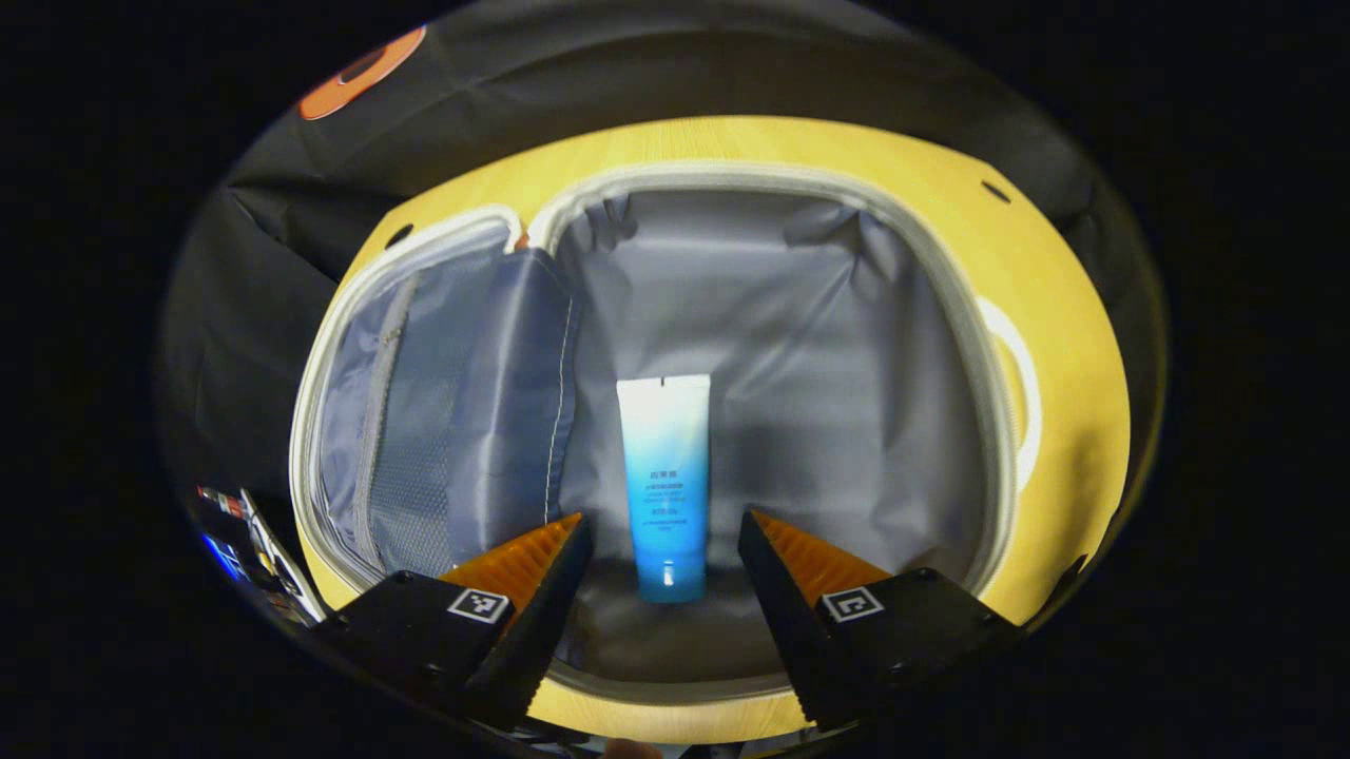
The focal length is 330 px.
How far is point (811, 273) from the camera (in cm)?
18.5
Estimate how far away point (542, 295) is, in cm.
13.6
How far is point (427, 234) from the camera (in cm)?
16.4
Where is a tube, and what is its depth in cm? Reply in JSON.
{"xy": [668, 523], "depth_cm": 12.0}
